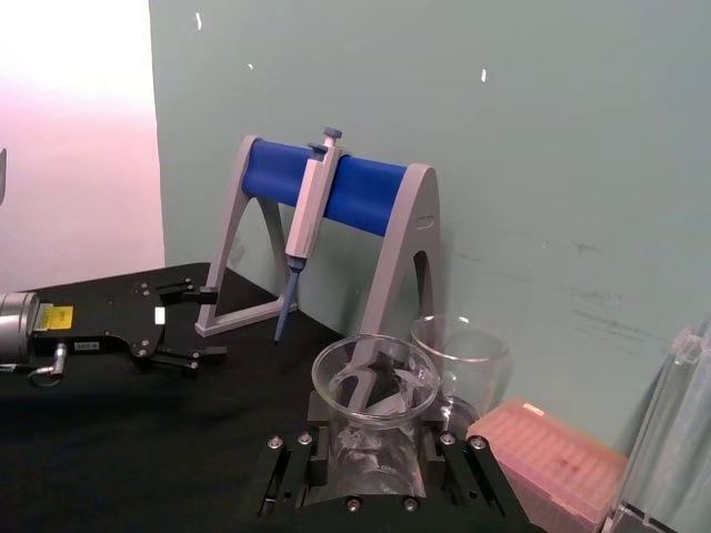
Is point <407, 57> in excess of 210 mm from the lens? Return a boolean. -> True
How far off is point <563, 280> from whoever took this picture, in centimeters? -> 40.7 cm.
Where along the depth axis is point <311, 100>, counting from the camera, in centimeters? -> 61.8 cm.
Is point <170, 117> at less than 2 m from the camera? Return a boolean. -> True
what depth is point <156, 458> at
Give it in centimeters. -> 39.2 cm.
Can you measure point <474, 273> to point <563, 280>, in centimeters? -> 9.4 cm.
